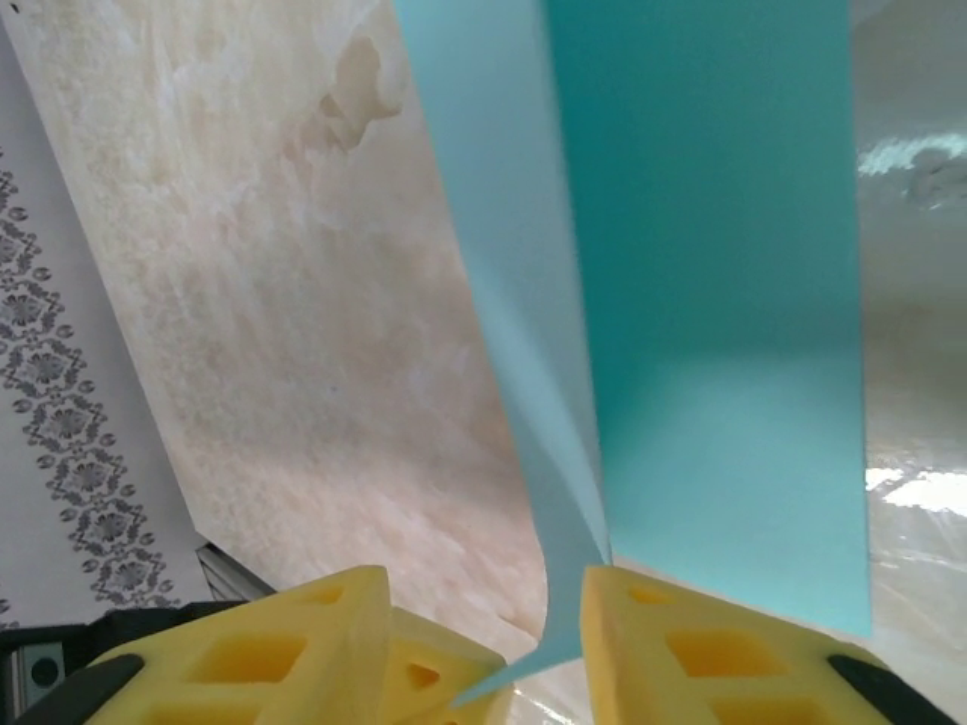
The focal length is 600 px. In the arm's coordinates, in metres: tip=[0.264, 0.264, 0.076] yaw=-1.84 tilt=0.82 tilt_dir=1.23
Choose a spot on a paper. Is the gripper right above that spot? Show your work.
Paper: pixel (712, 301)
Going straight down, the gripper lands at: (701, 444)
Offset right in the image ≈ -0.001 m
Offset up in the image ≈ 0.034 m
Image right, in the arm's axes = (cos(yaw), sin(yaw)) = (cos(-1.84), sin(-1.84)) = (-0.266, -0.964)
Image up, in the arm's axes = (-sin(yaw), cos(yaw)) = (0.964, -0.266)
Move = offset right * image right + offset up * image up = -0.001 * (-0.266, -0.964) + 0.034 * (0.964, -0.266) = (0.033, -0.008) m
Target = tip + move = (0.264, 0.264) + (0.033, -0.008) = (0.297, 0.256) m
Distance to move = sqrt(0.033^2 + (-0.008)^2) = 0.034 m
Lined up (within 0.02 m)? 0.034 >= 0.02, so no
